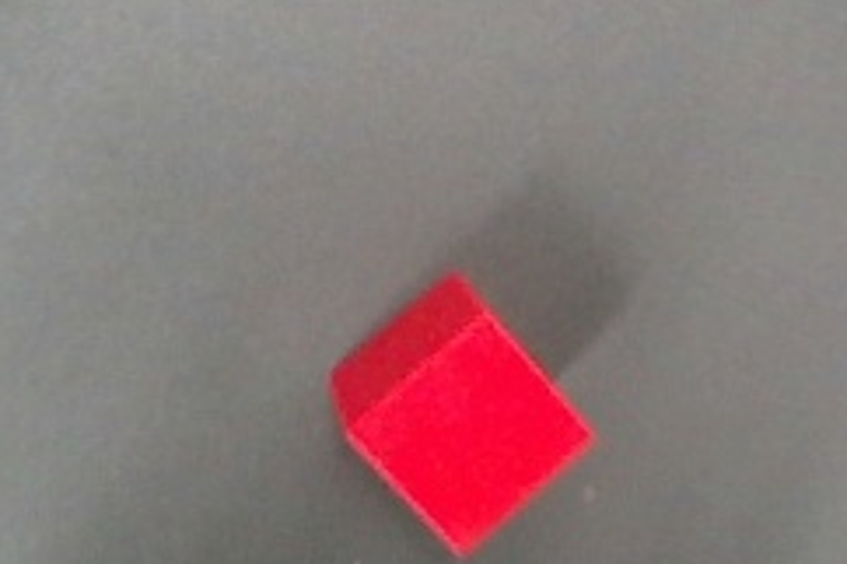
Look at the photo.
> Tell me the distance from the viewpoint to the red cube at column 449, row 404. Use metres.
0.249
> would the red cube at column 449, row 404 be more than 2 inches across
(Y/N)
N
